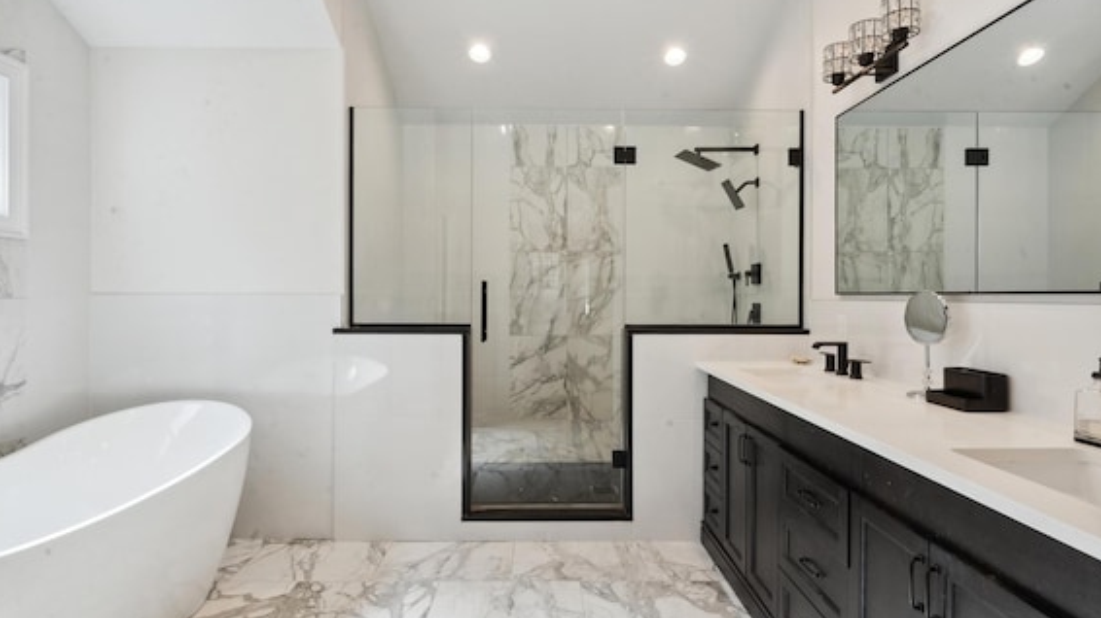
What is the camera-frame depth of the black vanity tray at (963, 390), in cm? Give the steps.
Opposite edges: (925, 391), (1009, 398)
Physical span parallel to the image plane ≈ 23.9 cm
Apparent span = √((1009 - 925)² + (398 - 391)²) = 84 px
Focal length ≈ 540 px
Distance from the camera = focal length × physical span / apparent span = 540 × 23.9 / 84 = 153.6 cm
